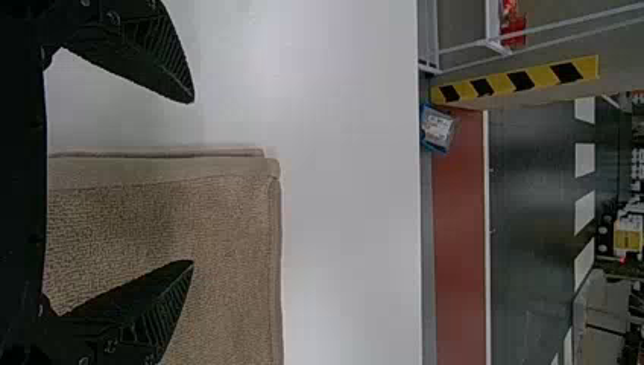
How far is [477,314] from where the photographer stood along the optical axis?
268.3cm

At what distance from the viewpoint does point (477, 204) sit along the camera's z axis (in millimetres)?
2645

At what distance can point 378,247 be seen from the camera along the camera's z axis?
0.358 m

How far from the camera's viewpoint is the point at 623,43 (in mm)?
1359

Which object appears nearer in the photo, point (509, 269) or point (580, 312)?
point (509, 269)

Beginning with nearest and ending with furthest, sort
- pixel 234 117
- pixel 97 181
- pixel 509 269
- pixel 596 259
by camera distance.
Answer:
pixel 97 181
pixel 234 117
pixel 509 269
pixel 596 259

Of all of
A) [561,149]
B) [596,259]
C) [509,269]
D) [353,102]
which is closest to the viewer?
[353,102]

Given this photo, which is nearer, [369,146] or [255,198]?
[255,198]

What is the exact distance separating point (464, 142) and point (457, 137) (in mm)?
105

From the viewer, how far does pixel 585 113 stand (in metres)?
5.895

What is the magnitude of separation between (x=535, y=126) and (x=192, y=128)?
14.332ft

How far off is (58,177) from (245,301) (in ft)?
0.486

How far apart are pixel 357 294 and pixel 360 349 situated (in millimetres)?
61

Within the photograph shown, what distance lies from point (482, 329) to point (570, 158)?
376.1 cm

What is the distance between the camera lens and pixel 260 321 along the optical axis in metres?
0.259

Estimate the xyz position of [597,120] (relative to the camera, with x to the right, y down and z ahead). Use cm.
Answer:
(580.8, -127.0, 686.3)

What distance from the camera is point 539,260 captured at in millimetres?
3907

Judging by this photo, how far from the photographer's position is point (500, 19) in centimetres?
147.1

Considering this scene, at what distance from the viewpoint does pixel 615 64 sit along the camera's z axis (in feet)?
4.623

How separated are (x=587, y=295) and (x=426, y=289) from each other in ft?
18.384

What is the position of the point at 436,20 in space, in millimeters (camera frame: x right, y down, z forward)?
(661, -928, 1889)

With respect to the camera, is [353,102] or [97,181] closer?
[97,181]

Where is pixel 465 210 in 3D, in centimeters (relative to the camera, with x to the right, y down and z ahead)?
(109.1, 22.5, 249.8)
